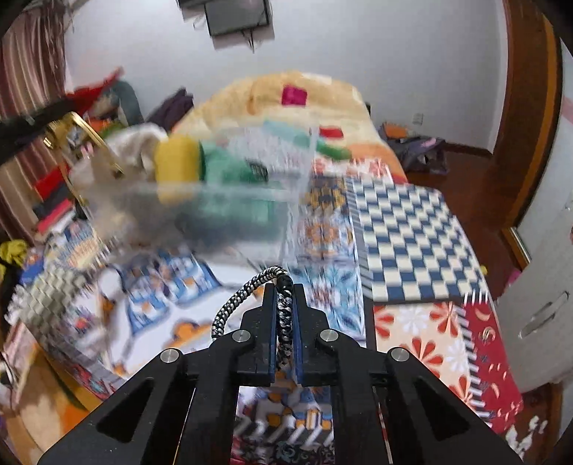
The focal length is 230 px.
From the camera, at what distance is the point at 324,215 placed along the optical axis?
9.44 inches

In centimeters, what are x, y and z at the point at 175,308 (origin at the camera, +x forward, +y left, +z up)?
(15.9, 8.8, -6.0)

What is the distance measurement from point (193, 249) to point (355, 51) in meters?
1.63

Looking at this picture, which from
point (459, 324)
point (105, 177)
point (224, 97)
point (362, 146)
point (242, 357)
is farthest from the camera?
point (224, 97)

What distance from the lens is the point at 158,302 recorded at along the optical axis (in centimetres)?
16.2

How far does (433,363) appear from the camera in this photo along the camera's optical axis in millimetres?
116

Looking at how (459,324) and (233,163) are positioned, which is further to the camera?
(233,163)

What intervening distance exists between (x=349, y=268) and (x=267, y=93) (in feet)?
2.38

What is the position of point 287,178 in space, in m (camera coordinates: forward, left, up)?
(0.303, -0.001, 0.073)

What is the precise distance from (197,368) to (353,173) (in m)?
0.35

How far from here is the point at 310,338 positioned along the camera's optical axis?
80mm

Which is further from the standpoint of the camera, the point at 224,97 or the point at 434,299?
the point at 224,97

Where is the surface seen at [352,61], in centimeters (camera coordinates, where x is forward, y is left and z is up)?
(117.5, -45.1, 115.4)

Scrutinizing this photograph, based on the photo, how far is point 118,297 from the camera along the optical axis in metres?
0.16

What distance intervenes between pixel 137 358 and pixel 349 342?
5.92 inches

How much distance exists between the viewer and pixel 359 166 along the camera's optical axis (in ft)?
1.37

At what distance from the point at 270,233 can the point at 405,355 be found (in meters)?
0.12

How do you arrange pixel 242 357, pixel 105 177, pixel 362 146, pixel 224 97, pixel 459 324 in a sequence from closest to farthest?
pixel 242 357 < pixel 459 324 < pixel 105 177 < pixel 362 146 < pixel 224 97

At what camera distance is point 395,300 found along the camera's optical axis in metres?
0.16

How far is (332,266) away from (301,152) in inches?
8.92

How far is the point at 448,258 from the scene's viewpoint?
0.18 metres

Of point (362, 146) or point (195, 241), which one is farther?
point (362, 146)

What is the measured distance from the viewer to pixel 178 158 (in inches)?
6.73
